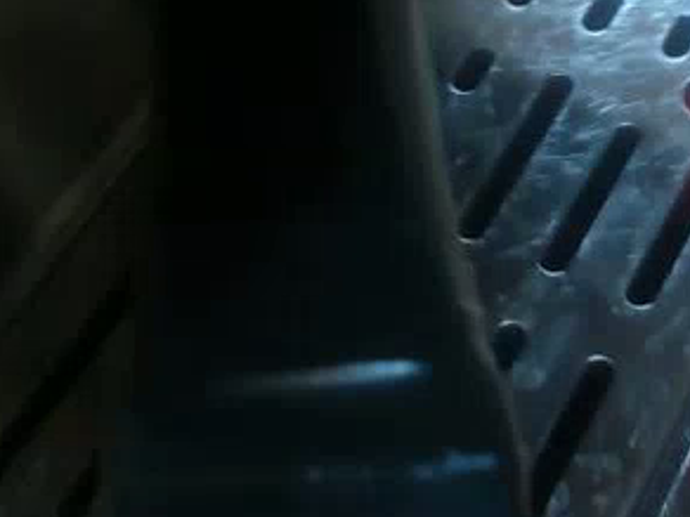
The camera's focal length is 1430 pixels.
### How far is the drip tray near (646, 88) from me, looking through this camera?
I'd estimate 27.1 centimeters.

### How far is point (235, 329) from where the picture was taken?
Roughly 8.9 centimeters from the viewpoint.

### For point (372, 12) and point (27, 444), whose distance to the camera is larger?
Point (27, 444).

### Tell me how far it is between the drip tray near (646, 88) and point (629, 277).
About 4.3 centimeters, straight-line.

### Point (629, 277) — depth?
That's 24.5 centimeters.

### Give an estimate of the distance between point (235, 329) and point (322, 336).
I get 0.6 centimeters.

### Point (27, 444) is how far from point (402, 395)?
About 15.1 centimeters, straight-line.

### I'm trying to tell which is farther from the camera, point (5, 24) or point (322, 336).
Point (5, 24) lies farther out.

